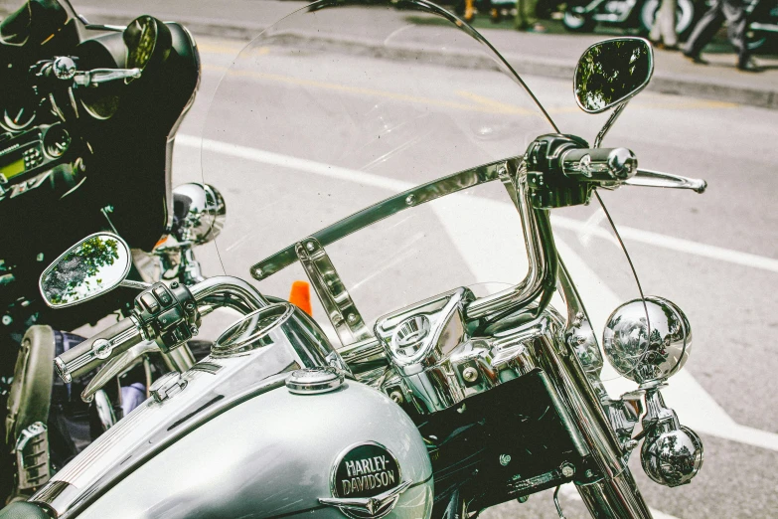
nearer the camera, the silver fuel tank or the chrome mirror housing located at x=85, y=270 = The silver fuel tank
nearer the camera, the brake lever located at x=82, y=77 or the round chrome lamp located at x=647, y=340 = The round chrome lamp
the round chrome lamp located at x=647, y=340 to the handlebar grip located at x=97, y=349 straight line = 2 feet
